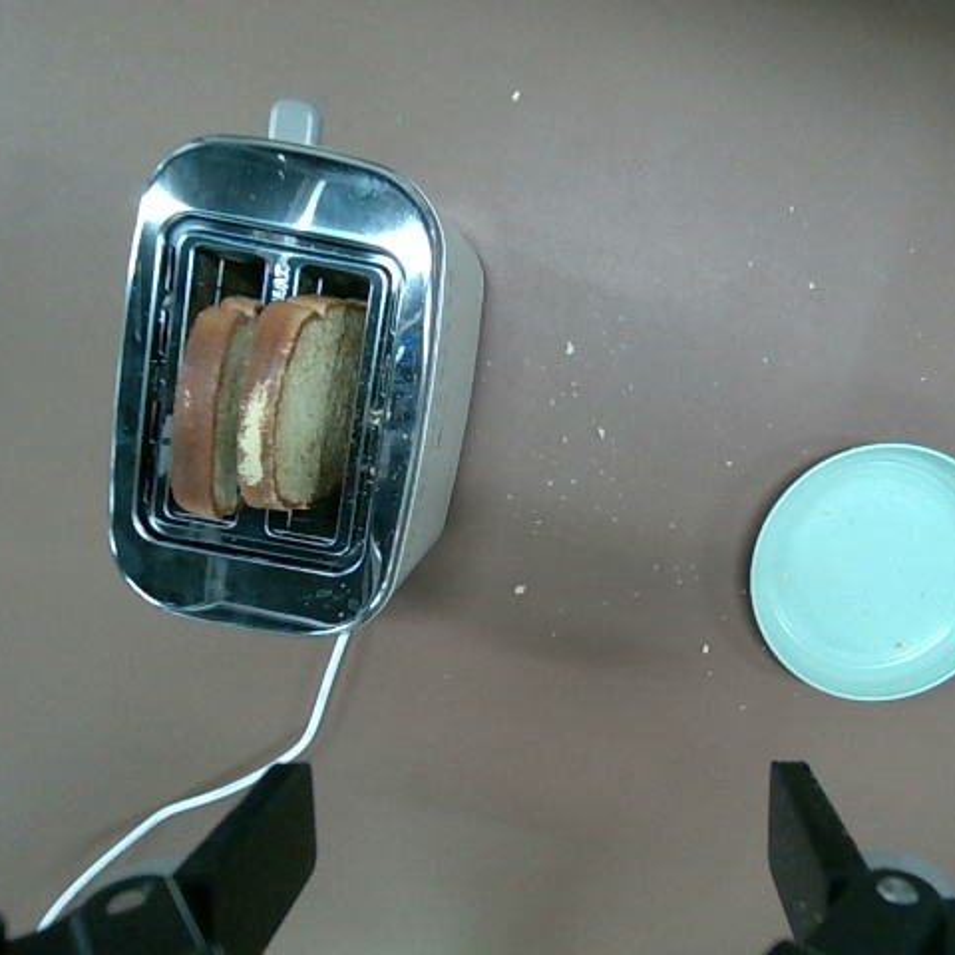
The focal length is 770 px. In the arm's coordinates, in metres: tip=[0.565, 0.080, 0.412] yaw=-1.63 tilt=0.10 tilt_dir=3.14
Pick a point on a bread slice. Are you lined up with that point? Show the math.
Bread slice: pixel (305, 347)
Where the gripper would land: (576, 466)
Gap right in the image ≈ -0.120 m
Gap up in the image ≈ 0.092 m
Image right, in the arm's axes = (cos(yaw), sin(yaw)) = (cos(-1.63), sin(-1.63)) = (-0.059, -0.998)
Image up, in the arm's axes = (-sin(yaw), cos(yaw)) = (0.998, -0.059)
Move = gap right × image right + gap up × image up = -0.120 × (-0.059, -0.998) + 0.092 × (0.998, -0.059) = (0.099, 0.114) m
Goal = tip + move = (0.565, 0.080) + (0.099, 0.114) = (0.664, 0.194) m
Length of the move = √(0.099² + 0.114²) = 0.151 m
Lined up (within 0.02 m)? 0.151 ≥ 0.02, so no
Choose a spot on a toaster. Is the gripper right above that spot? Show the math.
Toaster: pixel (271, 219)
Where the gripper would land: (576, 466)
Gap right in the image ≈ -0.140 m
Gap up in the image ≈ 0.153 m
Image right, in the arm's axes = (cos(yaw), sin(yaw)) = (cos(-1.63), sin(-1.63)) = (-0.059, -0.998)
Image up, in the arm's axes = (-sin(yaw), cos(yaw)) = (0.998, -0.059)
Move = gap right × image right + gap up × image up = -0.140 × (-0.059, -0.998) + 0.153 × (0.998, -0.059) = (0.161, 0.131) m
Goal = tip + move = (0.565, 0.080) + (0.161, 0.131) = (0.726, 0.211) m
Length of the move = √(0.161² + 0.131²) = 0.208 m
Lined up (within 0.02 m)? 0.208 ≥ 0.02, so no
